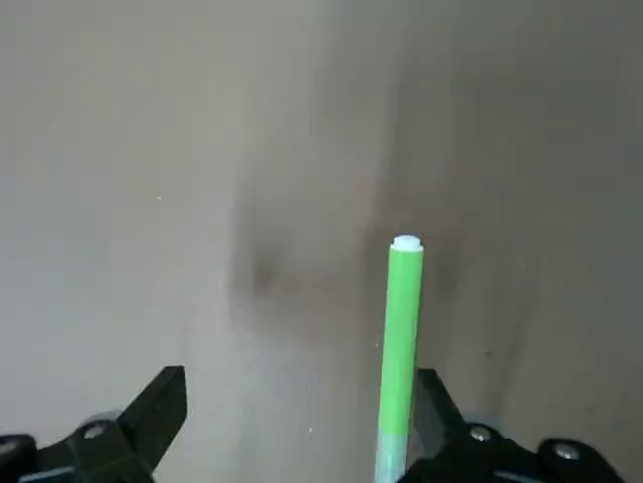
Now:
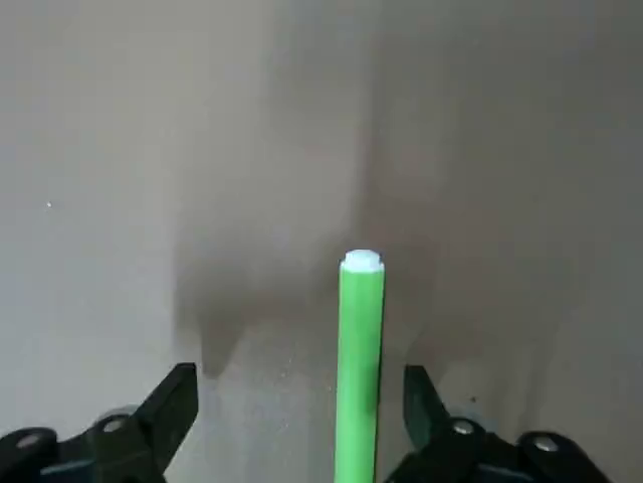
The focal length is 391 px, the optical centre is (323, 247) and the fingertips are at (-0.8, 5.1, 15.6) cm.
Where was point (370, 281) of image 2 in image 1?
[413, 259]
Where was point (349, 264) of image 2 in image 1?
[397, 245]
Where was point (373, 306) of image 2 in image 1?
[414, 281]
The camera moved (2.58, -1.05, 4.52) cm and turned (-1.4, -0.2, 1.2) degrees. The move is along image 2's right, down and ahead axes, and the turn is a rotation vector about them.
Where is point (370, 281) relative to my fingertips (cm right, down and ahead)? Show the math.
Match in image 1: (413, 259)
Lens distortion: small
Without the rotation = (413, 259) rotated by (1.4, 0.2, -1.2) degrees = (415, 248)
Shift in x = 415 - 370 = 45 px
Pixels from centre = 415 - 323 = 92 px
Depth = (focal length * move right - pixels from centre * move ahead) / shift = (391 * 2.58 - 92 * 4.52) / 45 = (1008.78 - 415.84) / 45 = 592.94 / 45 = 13.2 cm
Right of the camera = (x - centre x) * depth / focal length = (370 - 323) * 13.2 / 391 = 1.6 cm
Down from the camera = (y - centre y) * depth / focal length = (281 - 247) * 13.2 / 391 = 1.1 cm
Offset = (right, down, depth) - fingertips = (1.6, 1.1, 13.2) - (-0.8, 5.1, 15.6) = (2.4, -4.0, -2.4) cm
Would closing now pinch that exact spot? no
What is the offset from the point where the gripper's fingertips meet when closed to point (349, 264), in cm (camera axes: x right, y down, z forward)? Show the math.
Match in image 1: (397, 245)
Lens distortion: small
Without the rotation = (397, 245) rotated by (1.4, 0.2, -1.2) degrees = (398, 234)
Shift in x = 398 - 349 = 49 px
Pixels from centre = 398 - 323 = 75 px
Depth = (focal length * move right - pixels from centre * move ahead) / shift = (391 * 2.58 - 75 * 4.52) / 49 = (1008.78 - 339) / 49 = 669.78 / 49 = 13.7 cm
Right of the camera = (x - centre x) * depth / focal length = (349 - 323) * 13.7 / 391 = 0.9 cm
Down from the camera = (y - centre y) * depth / focal length = (264 - 247) * 13.7 / 391 = 0.6 cm
Offset = (right, down, depth) - fingertips = (0.9, 0.6, 13.7) - (-0.8, 5.1, 15.6) = (1.7, -4.5, -1.9) cm
Would closing now pinch that exact spot? no
